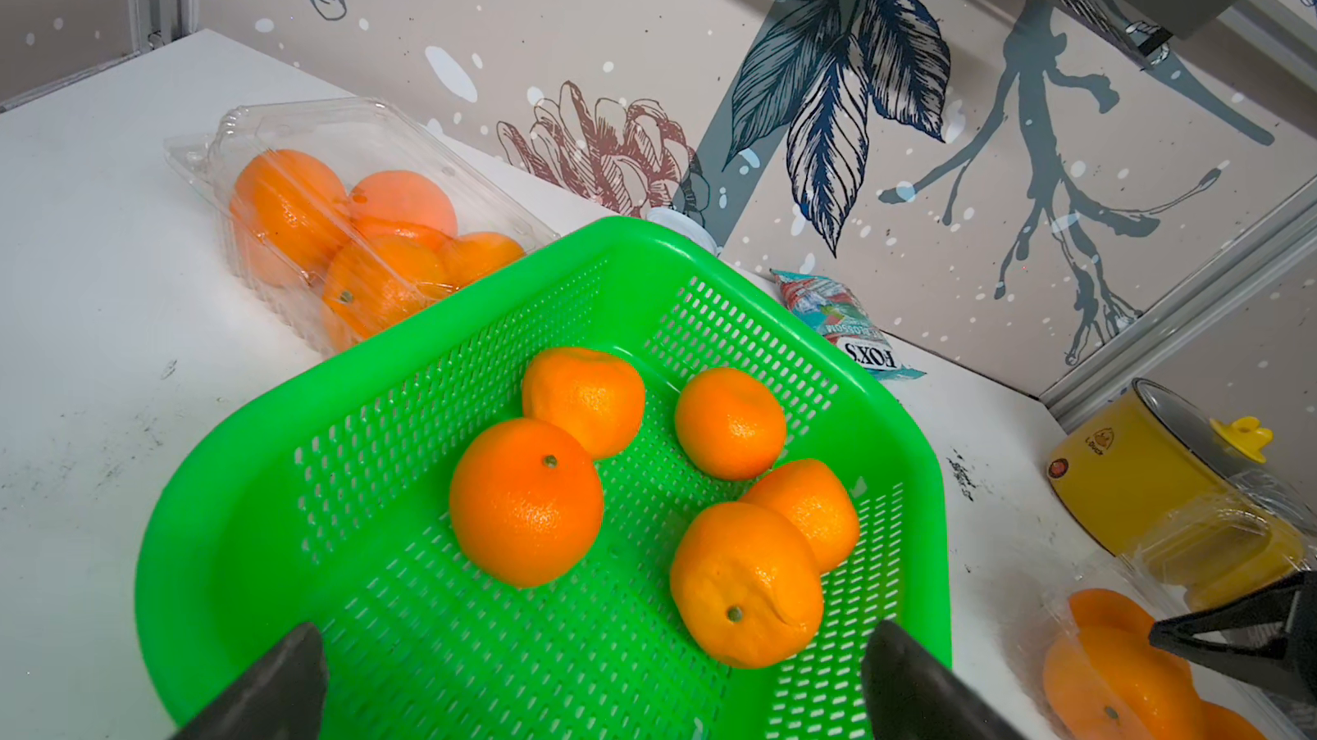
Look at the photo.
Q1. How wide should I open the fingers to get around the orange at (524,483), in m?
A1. 0.07 m

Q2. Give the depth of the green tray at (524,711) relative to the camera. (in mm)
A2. 244 mm

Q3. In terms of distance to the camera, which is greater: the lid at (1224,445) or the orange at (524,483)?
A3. the lid

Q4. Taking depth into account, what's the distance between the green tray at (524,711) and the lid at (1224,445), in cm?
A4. 70 cm

